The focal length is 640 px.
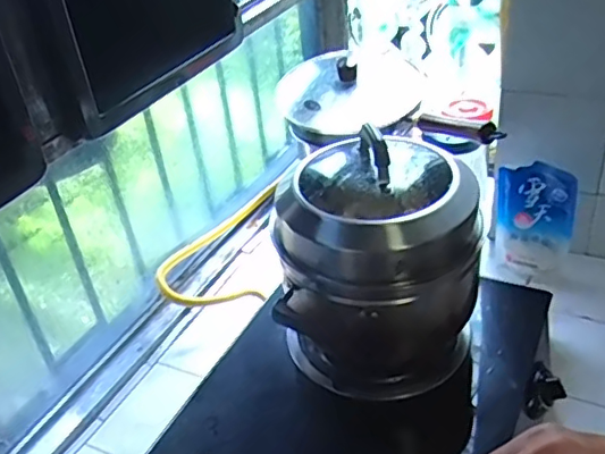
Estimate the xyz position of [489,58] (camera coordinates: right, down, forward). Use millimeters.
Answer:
(347, -313, 1185)

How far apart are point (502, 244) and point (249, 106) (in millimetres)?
545

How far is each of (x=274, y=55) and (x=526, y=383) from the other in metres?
0.786

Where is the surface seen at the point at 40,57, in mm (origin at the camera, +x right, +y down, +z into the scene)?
(-272, -176, 663)

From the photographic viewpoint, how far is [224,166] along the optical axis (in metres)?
1.146

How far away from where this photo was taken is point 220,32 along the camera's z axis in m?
0.898

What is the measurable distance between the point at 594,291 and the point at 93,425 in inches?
28.07

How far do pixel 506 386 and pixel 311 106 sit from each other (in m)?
0.573

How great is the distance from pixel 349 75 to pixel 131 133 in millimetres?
382

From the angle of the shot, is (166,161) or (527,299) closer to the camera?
(527,299)

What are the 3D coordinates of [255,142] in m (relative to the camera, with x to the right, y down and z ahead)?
(-0.091, -0.166, 1.253)

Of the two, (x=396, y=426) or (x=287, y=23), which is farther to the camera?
(x=287, y=23)

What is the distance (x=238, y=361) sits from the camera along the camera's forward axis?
80.7cm

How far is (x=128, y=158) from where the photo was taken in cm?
96.0

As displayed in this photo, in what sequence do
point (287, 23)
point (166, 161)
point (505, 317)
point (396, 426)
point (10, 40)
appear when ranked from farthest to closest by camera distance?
point (287, 23) > point (166, 161) > point (396, 426) > point (505, 317) > point (10, 40)

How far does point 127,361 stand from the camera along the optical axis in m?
0.907

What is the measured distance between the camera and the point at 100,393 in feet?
2.850

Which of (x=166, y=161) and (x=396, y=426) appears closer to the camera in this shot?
(x=396, y=426)

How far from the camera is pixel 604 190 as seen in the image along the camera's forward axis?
92.0 centimetres

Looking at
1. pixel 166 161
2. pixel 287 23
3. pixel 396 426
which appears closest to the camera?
pixel 396 426

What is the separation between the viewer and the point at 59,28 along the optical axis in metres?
0.655

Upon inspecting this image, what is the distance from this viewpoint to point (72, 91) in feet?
2.263

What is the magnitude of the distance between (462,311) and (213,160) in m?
0.557
